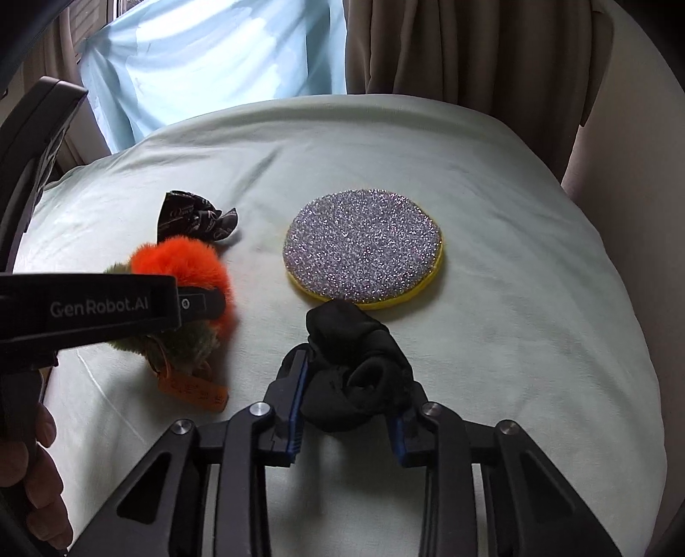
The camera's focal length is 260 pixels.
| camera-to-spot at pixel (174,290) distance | 82 millimeters. |
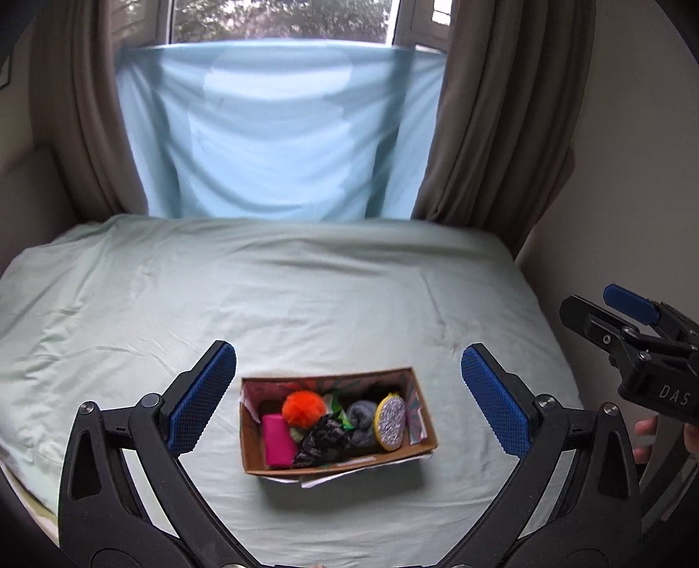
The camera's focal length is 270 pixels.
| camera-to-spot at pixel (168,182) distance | 906 millimeters. |
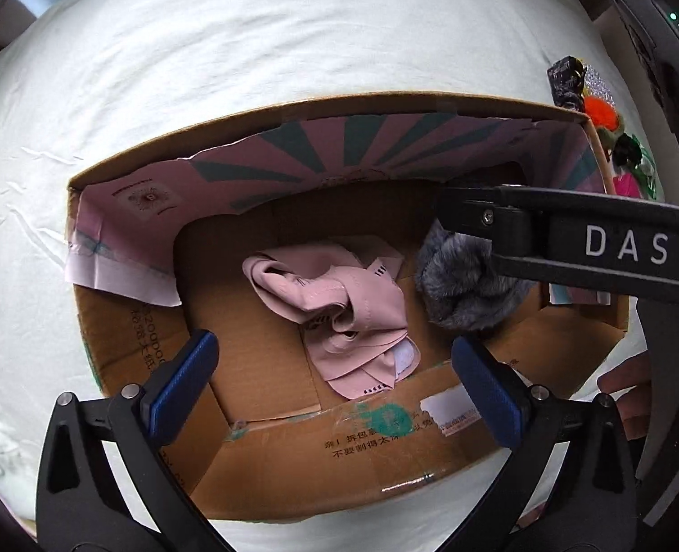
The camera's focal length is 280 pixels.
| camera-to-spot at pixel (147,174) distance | 92 millimeters. |
